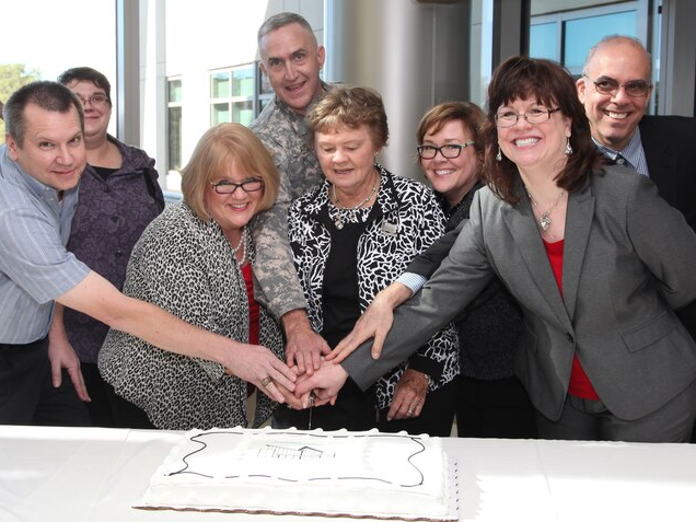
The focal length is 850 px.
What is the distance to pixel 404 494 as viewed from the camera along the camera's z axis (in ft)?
4.72

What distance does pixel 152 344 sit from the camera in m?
2.20

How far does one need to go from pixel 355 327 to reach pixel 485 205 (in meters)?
0.47

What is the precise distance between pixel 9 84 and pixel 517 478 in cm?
348

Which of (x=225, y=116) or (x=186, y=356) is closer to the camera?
(x=186, y=356)

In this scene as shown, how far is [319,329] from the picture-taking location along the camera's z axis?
2.39 m

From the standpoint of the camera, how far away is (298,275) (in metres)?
2.33

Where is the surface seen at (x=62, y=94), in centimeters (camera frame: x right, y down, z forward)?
(-77, -45, 227)

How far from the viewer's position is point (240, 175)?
7.44 ft

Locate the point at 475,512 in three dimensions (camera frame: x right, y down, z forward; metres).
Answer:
(0.22, 0.43, 1.46)

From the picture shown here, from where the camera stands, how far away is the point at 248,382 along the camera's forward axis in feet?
7.96

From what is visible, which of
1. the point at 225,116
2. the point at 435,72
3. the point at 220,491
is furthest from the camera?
the point at 225,116

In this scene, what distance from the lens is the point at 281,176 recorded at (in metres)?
2.52

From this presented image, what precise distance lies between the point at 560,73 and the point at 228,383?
47.0 inches

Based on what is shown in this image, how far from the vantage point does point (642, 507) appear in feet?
4.86

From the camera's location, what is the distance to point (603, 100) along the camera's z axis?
7.96 ft

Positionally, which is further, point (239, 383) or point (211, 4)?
point (211, 4)

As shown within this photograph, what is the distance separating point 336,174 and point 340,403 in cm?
63

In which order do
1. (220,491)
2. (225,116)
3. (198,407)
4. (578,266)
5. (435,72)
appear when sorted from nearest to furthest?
(220,491) < (578,266) < (198,407) < (435,72) < (225,116)

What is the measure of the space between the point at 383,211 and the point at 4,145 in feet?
3.37

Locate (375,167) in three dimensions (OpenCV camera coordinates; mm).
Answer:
(80, -267, 2426)

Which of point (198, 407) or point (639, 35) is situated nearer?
point (198, 407)

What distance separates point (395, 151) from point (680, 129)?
1370 mm
